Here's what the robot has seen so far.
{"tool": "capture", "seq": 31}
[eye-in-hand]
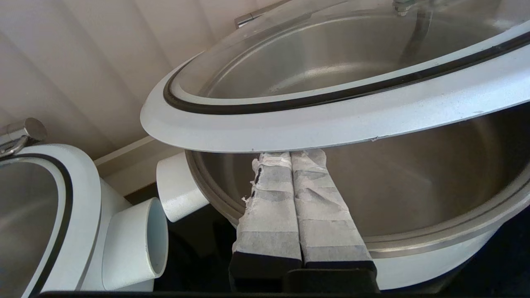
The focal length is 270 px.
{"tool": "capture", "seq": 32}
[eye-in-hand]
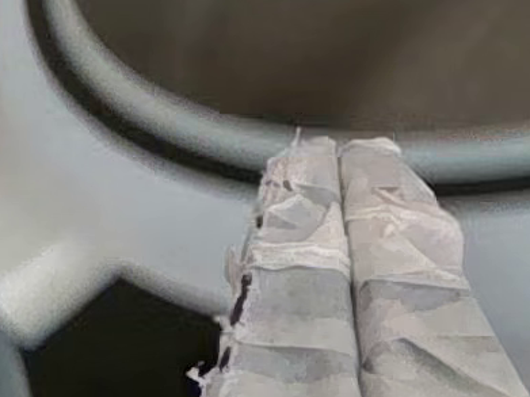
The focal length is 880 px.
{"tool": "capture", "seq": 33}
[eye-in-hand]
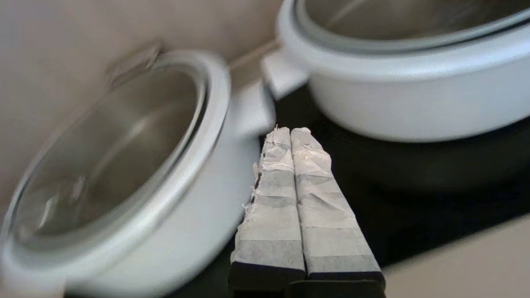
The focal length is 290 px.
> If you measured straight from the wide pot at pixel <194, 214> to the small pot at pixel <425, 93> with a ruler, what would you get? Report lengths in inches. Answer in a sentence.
They're about 9.5 in apart.
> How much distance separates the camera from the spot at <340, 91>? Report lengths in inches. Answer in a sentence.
That's 12.2 in.
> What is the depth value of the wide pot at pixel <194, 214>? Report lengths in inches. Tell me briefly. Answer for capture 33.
11.1 in, roughly.
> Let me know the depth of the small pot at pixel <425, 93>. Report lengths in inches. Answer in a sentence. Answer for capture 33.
The depth is 10.1 in.
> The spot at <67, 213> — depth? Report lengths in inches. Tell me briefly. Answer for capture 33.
14.2 in or so.
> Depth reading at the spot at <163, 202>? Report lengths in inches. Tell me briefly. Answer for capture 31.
Roughly 10.0 in.
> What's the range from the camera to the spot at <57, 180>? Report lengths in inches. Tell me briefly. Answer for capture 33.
About 15.9 in.
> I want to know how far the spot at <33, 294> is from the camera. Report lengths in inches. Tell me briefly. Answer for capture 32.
Somewhere near 9.7 in.
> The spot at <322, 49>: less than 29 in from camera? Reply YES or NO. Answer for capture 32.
YES
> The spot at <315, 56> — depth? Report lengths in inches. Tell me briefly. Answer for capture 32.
Approximately 13.0 in.
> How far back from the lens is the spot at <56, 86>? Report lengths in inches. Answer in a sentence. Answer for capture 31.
It's about 14.1 in away.
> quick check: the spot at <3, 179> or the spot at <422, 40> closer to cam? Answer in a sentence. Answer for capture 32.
I'd say the spot at <3, 179>.
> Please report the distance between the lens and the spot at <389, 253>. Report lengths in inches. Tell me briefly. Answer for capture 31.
About 5.3 in from the camera.
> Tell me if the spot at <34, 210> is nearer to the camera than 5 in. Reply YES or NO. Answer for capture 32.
NO
